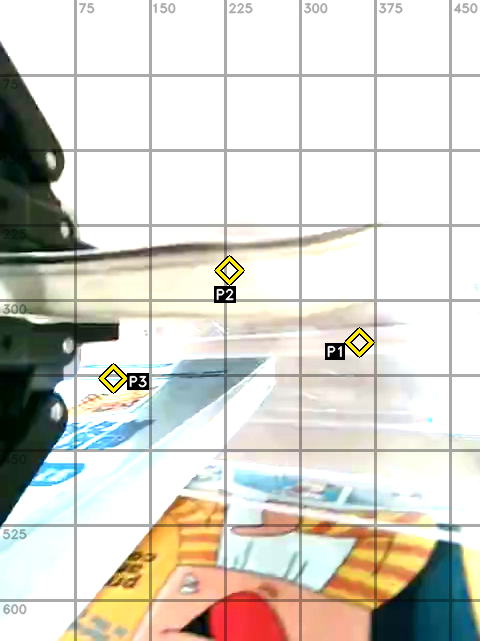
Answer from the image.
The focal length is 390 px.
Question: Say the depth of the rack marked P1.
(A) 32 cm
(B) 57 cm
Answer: (A)

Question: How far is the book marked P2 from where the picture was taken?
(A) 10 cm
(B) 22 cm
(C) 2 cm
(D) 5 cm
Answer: (A)

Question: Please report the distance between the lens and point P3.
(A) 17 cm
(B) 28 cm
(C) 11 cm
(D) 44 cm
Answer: (B)

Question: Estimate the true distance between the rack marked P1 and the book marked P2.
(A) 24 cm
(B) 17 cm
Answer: (A)

